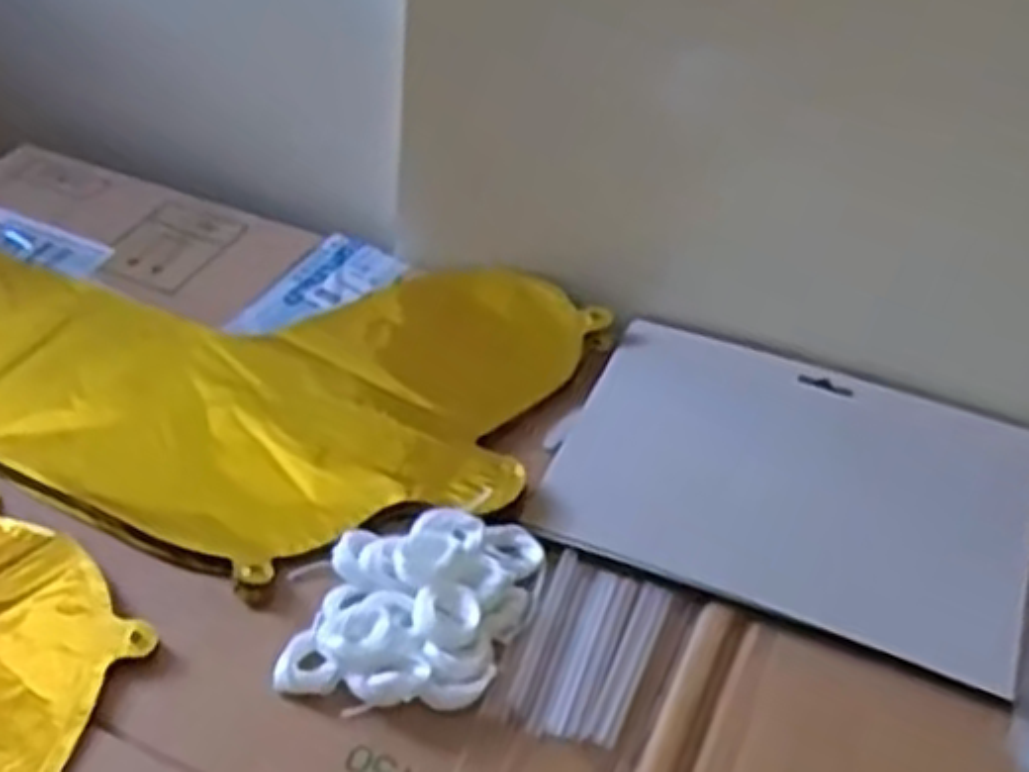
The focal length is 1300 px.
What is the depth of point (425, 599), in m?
0.483
